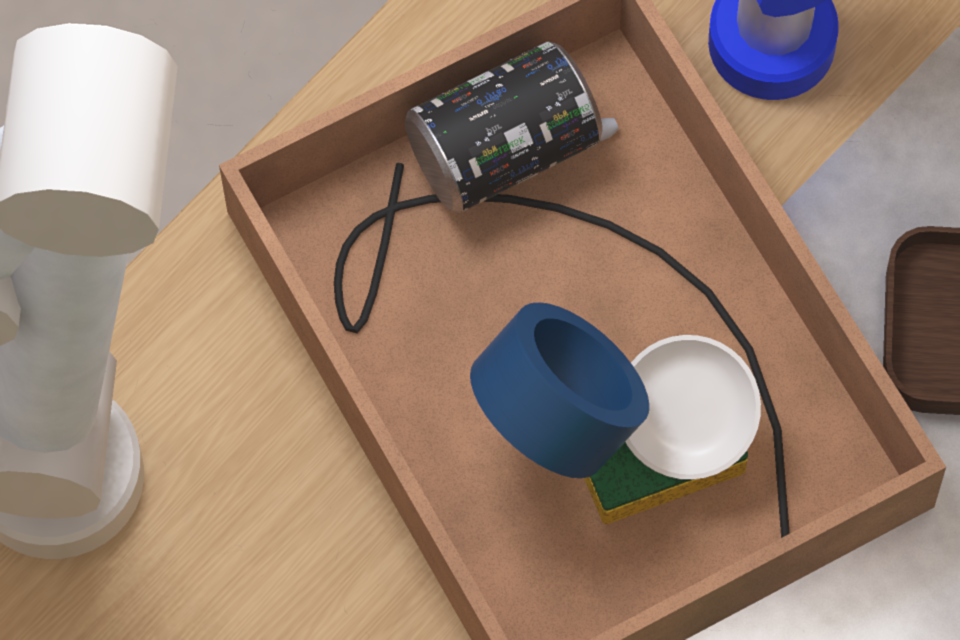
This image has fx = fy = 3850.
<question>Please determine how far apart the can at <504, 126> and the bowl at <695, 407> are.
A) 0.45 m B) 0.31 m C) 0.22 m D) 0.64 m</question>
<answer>C</answer>
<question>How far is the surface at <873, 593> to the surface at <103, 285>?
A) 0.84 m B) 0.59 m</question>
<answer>B</answer>
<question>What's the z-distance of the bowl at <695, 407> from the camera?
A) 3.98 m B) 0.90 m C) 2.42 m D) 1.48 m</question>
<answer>C</answer>
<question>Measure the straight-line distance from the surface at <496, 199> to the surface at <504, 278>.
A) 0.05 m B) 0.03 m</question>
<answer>A</answer>
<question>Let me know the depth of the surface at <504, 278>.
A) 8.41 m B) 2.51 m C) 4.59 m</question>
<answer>B</answer>
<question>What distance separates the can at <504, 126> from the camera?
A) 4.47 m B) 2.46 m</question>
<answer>B</answer>
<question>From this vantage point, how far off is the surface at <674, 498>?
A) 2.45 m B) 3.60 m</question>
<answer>A</answer>
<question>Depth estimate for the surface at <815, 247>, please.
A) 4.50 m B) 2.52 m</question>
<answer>B</answer>
